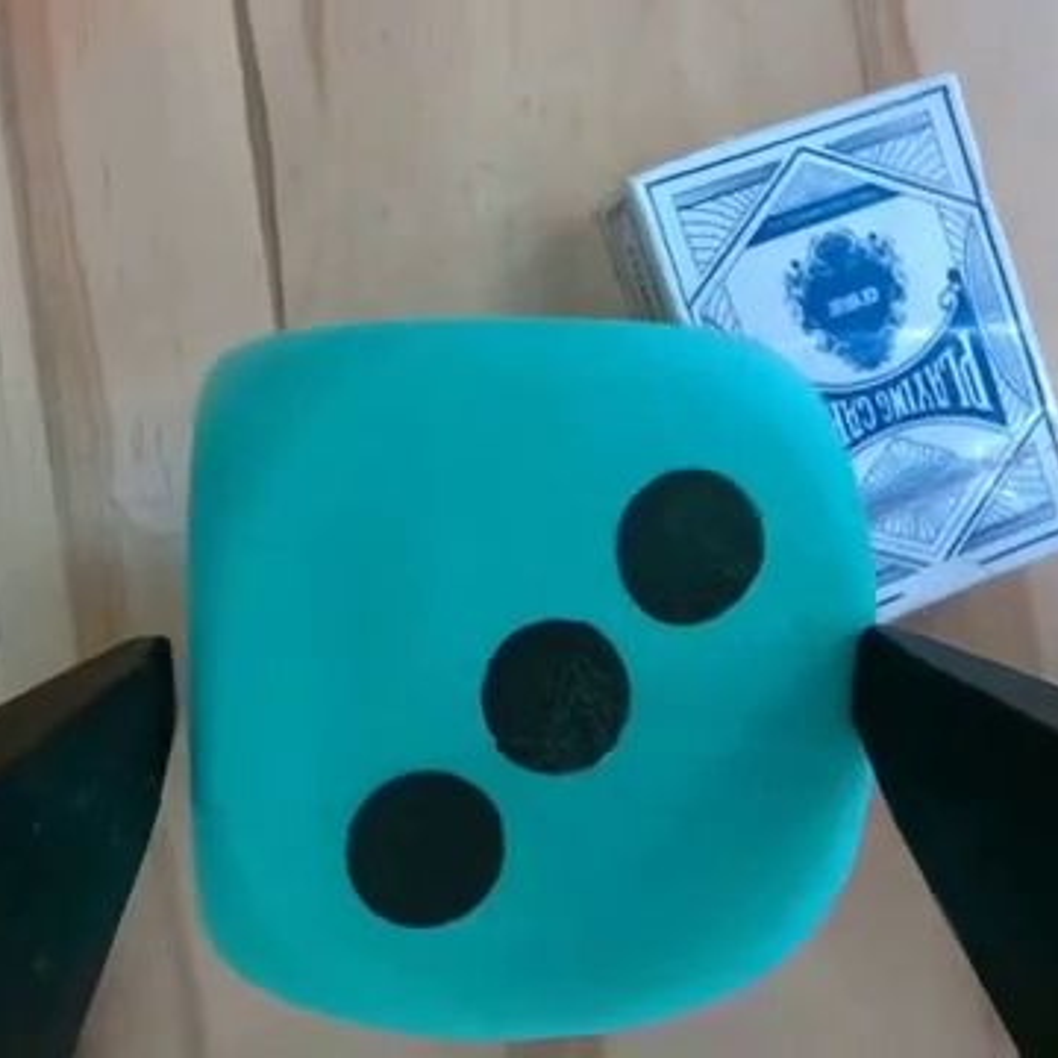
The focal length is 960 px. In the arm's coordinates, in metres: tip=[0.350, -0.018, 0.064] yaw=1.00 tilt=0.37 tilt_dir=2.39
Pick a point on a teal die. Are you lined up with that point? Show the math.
Teal die: pixel (524, 677)
Going straight down, the gripper lands at: (540, 687)
Gap right in the image ≈ -0.002 m
Gap up in the image ≈ 0.002 m
Image right, in the arm's axes = (cos(yaw), sin(yaw)) = (cos(1.00), sin(1.00)) = (0.540, 0.841)
Image up, in the arm's axes = (-sin(yaw), cos(yaw)) = (-0.841, 0.540)
Move = gap right · image right + gap up · image up = -0.002 · (0.540, 0.841) + 0.002 · (-0.841, 0.540) = (-0.003, -0.001) m
Goal = tip + move = (0.350, -0.018) + (-0.003, -0.001) = (0.347, -0.019) m
Length of the move = √((-0.003)² + (-0.001)²) = 0.003 m
Lined up (within 0.02 m)? 0.003 < 0.02, so yes
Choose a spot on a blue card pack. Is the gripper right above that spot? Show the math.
Blue card pack: pixel (865, 310)
Going straight down, the gripper lands at: (540, 687)
Gap right in the image ≈ 0.071 m
Gap up in the image ≈ 0.058 m
Image right, in the arm's axes = (cos(yaw), sin(yaw)) = (cos(1.00), sin(1.00)) = (0.540, 0.841)
Image up, in the arm's axes = (-sin(yaw), cos(yaw)) = (-0.841, 0.540)
Move = gap right · image right + gap up · image up = 0.071 · (0.540, 0.841) + 0.058 · (-0.841, 0.540) = (-0.010, 0.091) m
Goal = tip + move = (0.350, -0.018) + (-0.010, 0.091) = (0.340, 0.073) m
Length of the move = √((-0.010)² + 0.091²) = 0.092 m
Lined up (within 0.02 m)? 0.092 ≥ 0.02, so no
